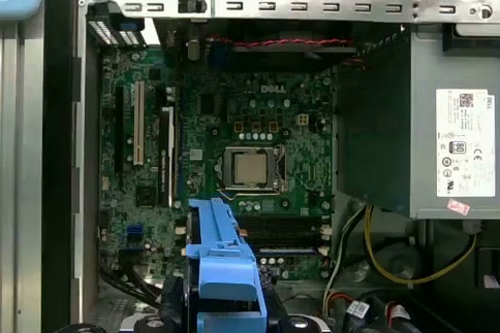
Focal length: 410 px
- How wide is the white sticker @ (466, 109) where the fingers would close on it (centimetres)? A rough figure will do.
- About 4 centimeters, judging by the image.
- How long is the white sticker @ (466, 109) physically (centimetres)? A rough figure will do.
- I'd guess 8 centimeters.
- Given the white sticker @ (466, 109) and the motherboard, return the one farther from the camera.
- I'd go with the motherboard.
